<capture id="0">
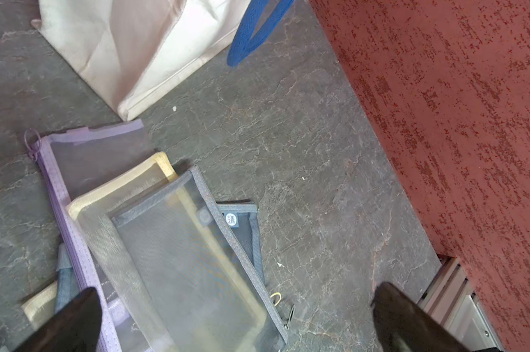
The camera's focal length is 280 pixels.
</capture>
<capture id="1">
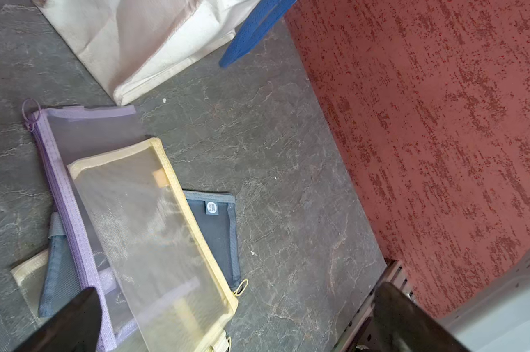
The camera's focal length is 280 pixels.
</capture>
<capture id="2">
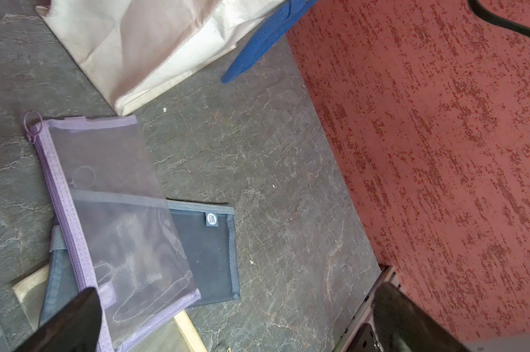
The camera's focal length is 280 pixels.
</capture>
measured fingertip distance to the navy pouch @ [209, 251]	29 cm
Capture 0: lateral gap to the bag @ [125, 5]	left 11 cm
